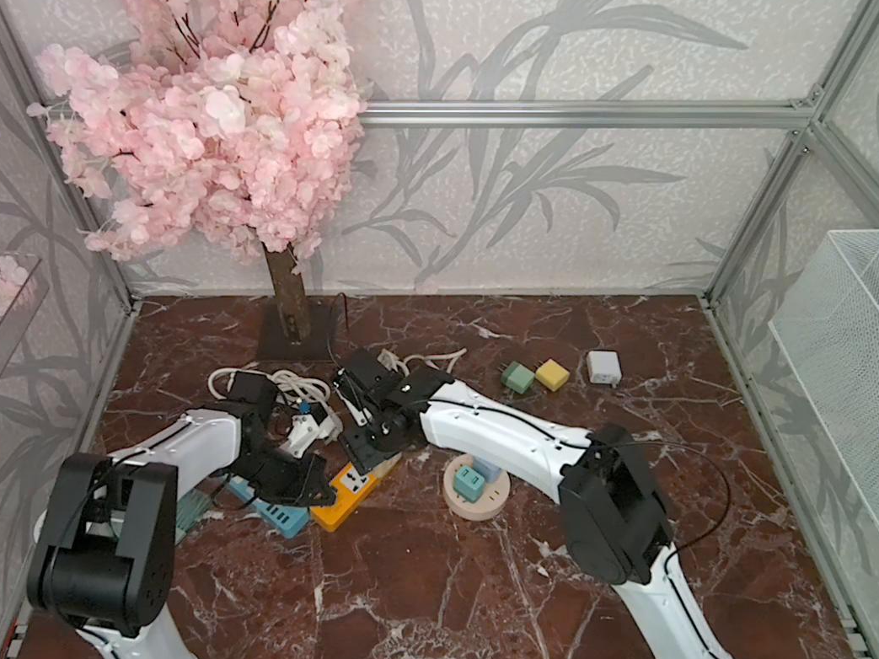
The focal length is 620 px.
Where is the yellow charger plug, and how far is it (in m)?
(549, 372), 1.093 m
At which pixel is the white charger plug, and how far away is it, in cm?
(602, 368), 109.3 cm
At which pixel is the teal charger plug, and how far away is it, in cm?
(468, 483), 89.3 cm
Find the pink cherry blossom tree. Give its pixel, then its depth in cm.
(223, 108), 59.6 cm
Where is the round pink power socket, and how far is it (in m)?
(471, 495), 0.906 m
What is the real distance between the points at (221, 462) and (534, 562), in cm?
48.6
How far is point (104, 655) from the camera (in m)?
0.541
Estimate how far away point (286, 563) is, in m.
0.892
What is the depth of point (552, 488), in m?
0.577
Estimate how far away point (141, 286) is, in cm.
124.8
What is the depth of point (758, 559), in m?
0.894
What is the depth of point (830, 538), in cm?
95.6
